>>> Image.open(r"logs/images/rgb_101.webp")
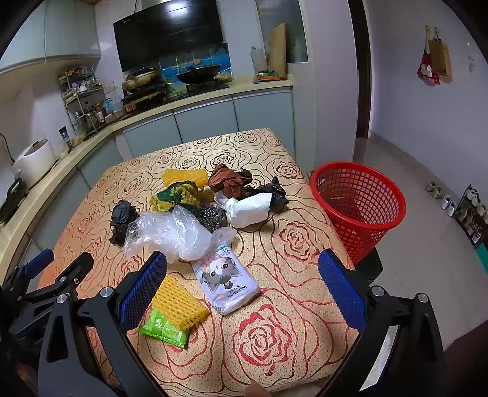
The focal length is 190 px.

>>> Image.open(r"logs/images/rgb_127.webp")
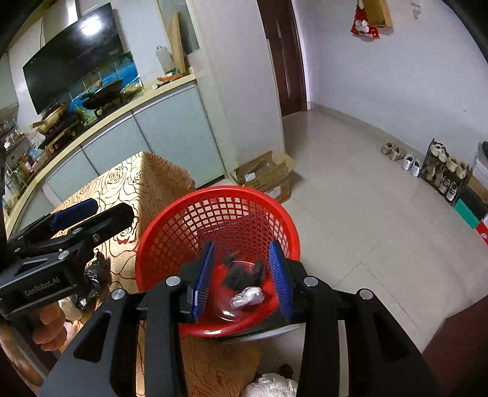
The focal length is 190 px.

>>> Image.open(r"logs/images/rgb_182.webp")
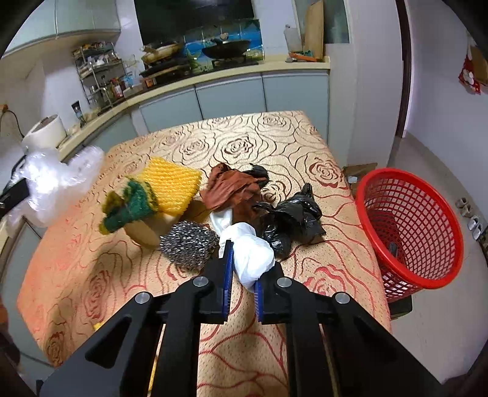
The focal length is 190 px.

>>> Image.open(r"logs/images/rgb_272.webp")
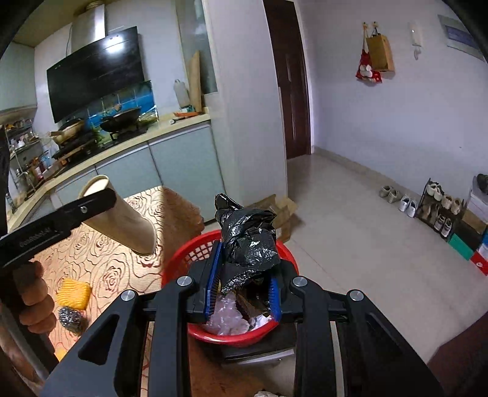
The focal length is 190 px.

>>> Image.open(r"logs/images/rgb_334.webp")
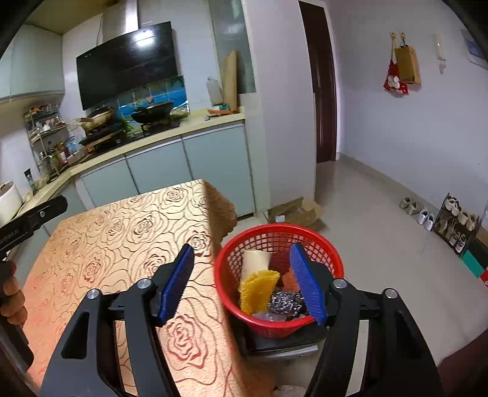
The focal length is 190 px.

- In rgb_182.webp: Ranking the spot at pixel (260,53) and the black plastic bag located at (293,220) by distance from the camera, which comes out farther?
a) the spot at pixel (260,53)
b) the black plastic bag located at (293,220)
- a) the spot at pixel (260,53)
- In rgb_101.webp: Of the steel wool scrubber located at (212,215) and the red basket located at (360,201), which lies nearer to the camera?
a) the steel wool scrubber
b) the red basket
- a) the steel wool scrubber
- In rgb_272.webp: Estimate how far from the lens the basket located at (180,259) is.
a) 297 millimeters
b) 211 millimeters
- a) 297 millimeters
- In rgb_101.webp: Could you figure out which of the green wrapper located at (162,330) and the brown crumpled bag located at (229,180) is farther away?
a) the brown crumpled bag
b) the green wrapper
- a) the brown crumpled bag
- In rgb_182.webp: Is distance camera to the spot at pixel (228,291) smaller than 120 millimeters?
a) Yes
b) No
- a) Yes
